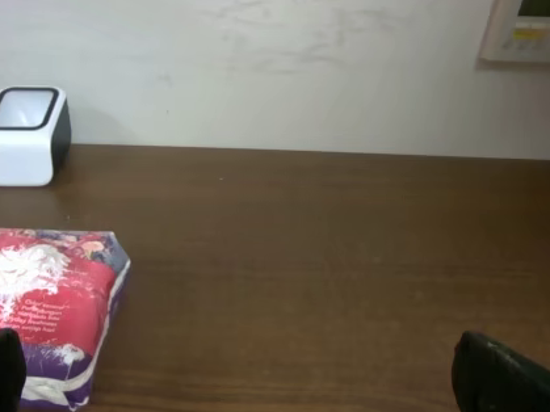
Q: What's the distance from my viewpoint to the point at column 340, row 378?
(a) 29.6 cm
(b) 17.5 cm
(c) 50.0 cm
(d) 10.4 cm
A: (a)
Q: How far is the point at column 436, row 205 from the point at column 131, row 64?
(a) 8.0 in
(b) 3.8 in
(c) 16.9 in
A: (c)
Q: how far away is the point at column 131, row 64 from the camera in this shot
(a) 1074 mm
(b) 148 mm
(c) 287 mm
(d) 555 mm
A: (d)
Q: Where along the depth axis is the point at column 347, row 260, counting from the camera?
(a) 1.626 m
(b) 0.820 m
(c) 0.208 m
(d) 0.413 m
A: (d)
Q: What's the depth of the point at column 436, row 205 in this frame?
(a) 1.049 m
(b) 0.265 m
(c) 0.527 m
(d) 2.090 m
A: (c)
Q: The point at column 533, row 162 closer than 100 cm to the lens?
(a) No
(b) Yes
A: (b)
